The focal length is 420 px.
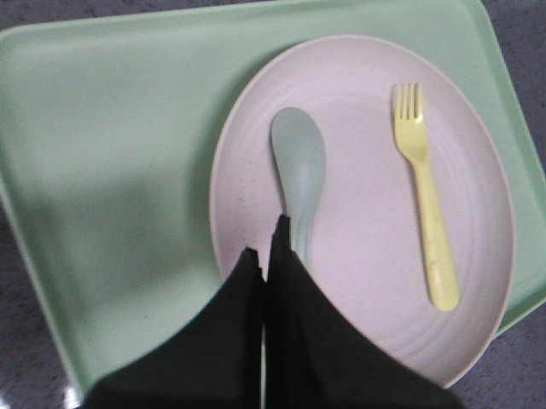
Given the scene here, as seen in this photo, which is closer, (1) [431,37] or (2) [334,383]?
(2) [334,383]

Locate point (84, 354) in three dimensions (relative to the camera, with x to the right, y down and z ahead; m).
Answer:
(-0.090, 0.080, 0.201)

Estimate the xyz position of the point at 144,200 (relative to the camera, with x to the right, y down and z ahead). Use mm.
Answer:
(-69, 8, 225)

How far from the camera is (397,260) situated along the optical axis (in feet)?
0.962

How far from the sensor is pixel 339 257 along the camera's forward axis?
0.271 meters

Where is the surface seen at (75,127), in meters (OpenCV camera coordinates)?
(-0.102, -0.030, 0.216)

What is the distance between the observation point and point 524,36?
40.3 cm

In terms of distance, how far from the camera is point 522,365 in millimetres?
334

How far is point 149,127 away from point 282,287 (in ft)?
0.519

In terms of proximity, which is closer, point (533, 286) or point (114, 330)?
point (114, 330)

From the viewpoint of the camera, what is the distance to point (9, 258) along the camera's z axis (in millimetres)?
197

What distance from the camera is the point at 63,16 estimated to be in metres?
0.224

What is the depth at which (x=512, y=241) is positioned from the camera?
0.998ft

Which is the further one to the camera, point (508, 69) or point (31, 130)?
point (508, 69)

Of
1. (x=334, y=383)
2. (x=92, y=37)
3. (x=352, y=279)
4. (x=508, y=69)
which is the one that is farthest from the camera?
(x=508, y=69)

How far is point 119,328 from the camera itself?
21.3 centimetres

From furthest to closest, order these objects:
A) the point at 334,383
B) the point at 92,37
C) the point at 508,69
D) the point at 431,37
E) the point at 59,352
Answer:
the point at 508,69 > the point at 431,37 > the point at 92,37 > the point at 59,352 > the point at 334,383

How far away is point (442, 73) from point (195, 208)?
19.7cm

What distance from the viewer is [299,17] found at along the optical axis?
286 millimetres

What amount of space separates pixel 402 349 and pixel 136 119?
0.218 m

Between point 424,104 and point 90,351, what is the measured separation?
0.267 metres

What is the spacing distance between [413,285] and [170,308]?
0.170 m

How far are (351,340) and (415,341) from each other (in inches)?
9.02
